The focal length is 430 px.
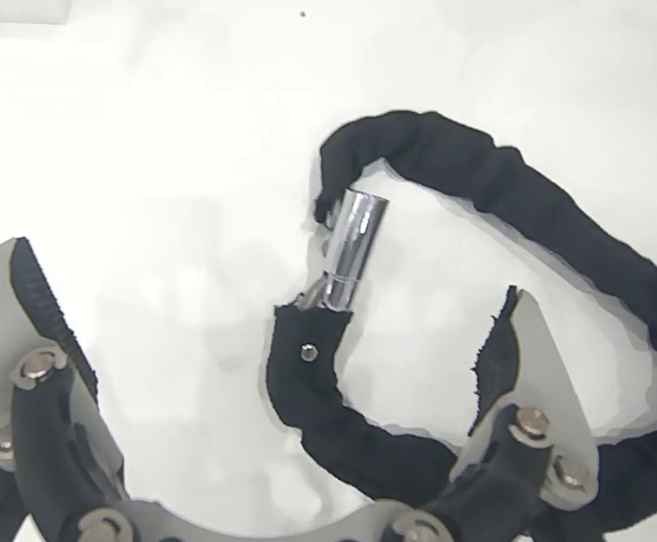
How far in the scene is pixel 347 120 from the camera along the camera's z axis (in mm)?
228

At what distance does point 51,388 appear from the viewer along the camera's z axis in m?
0.075

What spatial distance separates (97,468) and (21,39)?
0.819 feet

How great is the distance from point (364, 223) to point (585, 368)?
0.136m

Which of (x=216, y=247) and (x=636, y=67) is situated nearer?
(x=216, y=247)

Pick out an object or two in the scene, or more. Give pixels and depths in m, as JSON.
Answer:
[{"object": "silver cylinder", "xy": [348, 253], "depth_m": 0.177}]

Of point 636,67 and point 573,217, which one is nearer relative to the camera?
point 573,217

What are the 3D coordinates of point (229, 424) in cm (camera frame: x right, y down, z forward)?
(-4.5, 6.9, 19.1)

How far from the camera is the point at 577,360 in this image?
22.3cm

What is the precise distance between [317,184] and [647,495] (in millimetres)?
197

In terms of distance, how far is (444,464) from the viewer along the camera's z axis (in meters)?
0.187

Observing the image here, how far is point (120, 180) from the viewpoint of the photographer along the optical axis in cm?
20.3

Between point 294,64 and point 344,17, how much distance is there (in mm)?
42

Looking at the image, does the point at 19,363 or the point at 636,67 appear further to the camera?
the point at 636,67

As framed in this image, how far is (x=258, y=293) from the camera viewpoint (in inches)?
8.01

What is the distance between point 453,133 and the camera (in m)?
0.215

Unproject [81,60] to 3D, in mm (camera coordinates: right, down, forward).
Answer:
(-133, -115, 211)

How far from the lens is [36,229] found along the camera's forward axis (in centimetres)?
19.2
